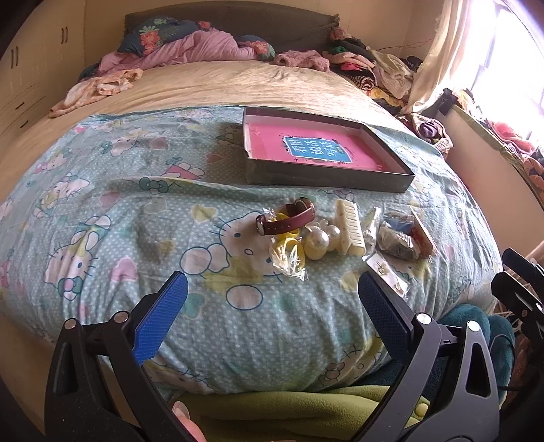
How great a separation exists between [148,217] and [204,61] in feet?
4.66

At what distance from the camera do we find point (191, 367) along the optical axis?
154 millimetres

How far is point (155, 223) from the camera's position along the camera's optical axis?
0.22 meters

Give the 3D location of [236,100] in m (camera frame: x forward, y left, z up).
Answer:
(0.535, 0.102, 0.336)

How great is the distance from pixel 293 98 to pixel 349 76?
120.1cm

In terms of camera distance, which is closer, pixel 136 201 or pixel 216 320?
pixel 216 320

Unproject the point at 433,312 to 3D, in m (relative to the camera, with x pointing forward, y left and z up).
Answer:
(0.209, -0.233, -0.138)

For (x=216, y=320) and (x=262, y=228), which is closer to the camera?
(x=216, y=320)

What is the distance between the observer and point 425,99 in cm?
120.0

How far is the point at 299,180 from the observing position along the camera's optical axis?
28.7 cm

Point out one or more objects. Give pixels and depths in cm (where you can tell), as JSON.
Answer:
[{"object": "burgundy-strapped wristwatch", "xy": [289, 219], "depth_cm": 20.9}, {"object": "pink printed sheet", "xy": [272, 141], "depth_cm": 37.8}, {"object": "clear bag", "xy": [289, 252]}]

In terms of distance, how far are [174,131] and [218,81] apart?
0.48 metres

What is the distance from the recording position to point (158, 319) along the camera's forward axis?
0.07 metres

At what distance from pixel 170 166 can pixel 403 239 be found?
35.5cm

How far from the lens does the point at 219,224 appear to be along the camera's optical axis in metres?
0.23

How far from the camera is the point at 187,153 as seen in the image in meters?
0.32

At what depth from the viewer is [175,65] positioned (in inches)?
40.21

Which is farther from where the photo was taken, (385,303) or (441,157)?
(441,157)
